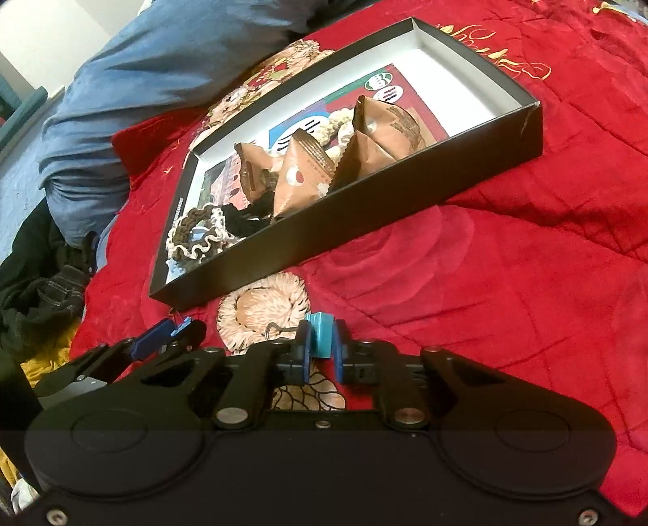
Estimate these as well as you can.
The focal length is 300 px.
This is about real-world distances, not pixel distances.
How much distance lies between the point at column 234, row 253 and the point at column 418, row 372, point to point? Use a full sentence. The point at column 234, row 253 and the point at column 418, row 372 are 14.5 centimeters apart.
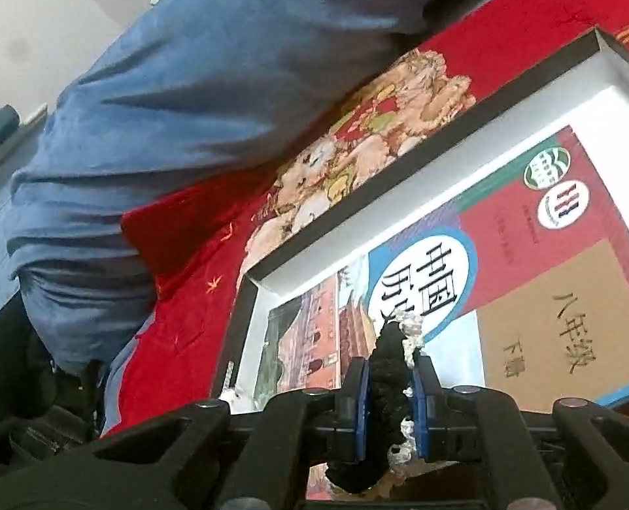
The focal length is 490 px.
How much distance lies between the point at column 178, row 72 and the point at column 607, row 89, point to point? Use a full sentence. The point at column 178, row 72 and the point at column 607, row 89 are 48.1 centimeters apart.
